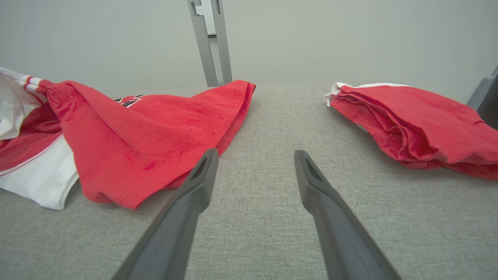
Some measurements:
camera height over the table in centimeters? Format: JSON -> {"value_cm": 15.6}
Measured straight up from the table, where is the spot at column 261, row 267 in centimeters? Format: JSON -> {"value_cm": 0.0}
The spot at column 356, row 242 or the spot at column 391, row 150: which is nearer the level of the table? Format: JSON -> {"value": "spot at column 391, row 150"}
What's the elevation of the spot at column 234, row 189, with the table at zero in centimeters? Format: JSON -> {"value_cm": 0.0}
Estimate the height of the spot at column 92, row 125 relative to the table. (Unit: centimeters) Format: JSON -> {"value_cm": 3.3}
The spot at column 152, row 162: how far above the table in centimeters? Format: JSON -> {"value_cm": 1.7}
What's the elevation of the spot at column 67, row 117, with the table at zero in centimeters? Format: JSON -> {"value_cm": 3.6}
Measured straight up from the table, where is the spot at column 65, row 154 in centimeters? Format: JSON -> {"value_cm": 1.9}
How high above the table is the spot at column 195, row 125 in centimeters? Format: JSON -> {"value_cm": 2.0}
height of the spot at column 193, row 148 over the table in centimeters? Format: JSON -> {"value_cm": 1.6}
